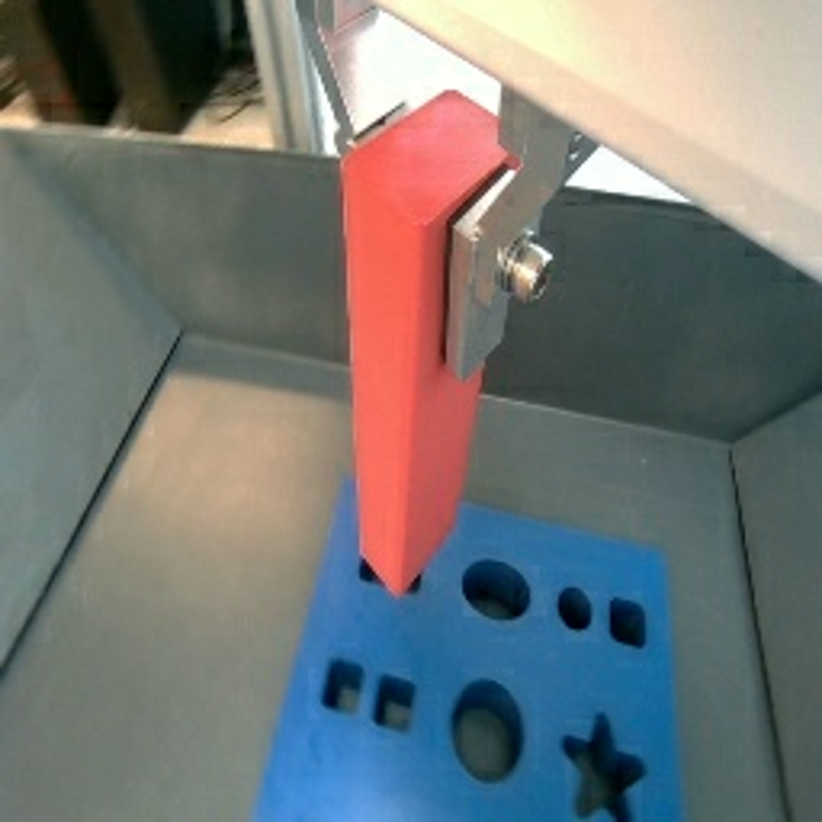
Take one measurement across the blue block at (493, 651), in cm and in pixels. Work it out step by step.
Actual span ≈ 23.0 cm
Edge pixels: (300, 651), (669, 651)
Span in pixels = 669 - 300 = 369 px
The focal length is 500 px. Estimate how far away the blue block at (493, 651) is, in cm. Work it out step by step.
Depth = focal length × actual span / span in pixels = 500 × 23.0 / 369 = 31.2 cm
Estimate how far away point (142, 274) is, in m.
0.501
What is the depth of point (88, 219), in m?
0.483
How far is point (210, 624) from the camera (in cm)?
37.7
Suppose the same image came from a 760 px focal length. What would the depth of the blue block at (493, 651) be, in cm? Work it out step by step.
Depth = focal length × actual span / span in pixels = 760 × 23.0 / 369 = 47.4 cm
